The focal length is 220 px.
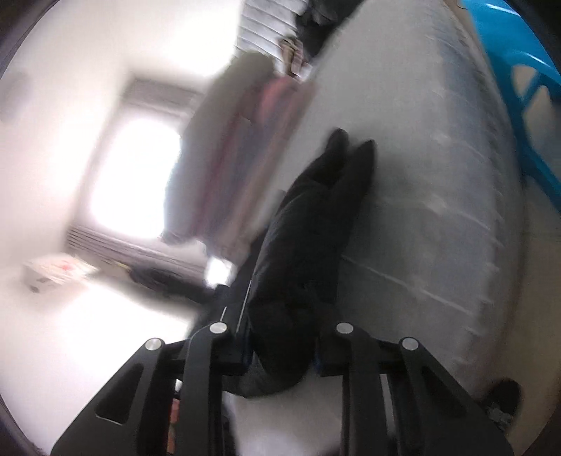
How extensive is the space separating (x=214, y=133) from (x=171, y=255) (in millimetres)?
2204

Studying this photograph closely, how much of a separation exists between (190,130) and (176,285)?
217.1cm

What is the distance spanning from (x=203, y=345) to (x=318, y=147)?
1.565ft

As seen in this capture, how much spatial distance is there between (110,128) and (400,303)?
10.983ft

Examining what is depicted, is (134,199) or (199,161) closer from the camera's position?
(199,161)

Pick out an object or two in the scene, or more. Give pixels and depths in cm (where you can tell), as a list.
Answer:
- blue plastic chair (519, 88)
- bed (438, 210): 14.8 cm
- bright window (133, 175)
- white box (56, 270)

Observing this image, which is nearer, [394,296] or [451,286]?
[451,286]

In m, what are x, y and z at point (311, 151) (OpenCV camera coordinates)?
(0.072, -0.205, 0.499)

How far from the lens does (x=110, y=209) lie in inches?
80.18

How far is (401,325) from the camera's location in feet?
0.496

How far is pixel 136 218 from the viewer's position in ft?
7.281

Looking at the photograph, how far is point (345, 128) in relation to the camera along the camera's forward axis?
364 millimetres

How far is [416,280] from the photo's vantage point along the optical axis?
15.3cm

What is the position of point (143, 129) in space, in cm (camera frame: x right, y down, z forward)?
(-182.6, -138.8, 215.6)

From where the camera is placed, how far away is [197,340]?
0.070 m

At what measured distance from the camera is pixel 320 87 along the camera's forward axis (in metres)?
0.606

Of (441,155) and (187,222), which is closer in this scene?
(441,155)

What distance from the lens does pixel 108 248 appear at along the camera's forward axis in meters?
2.005
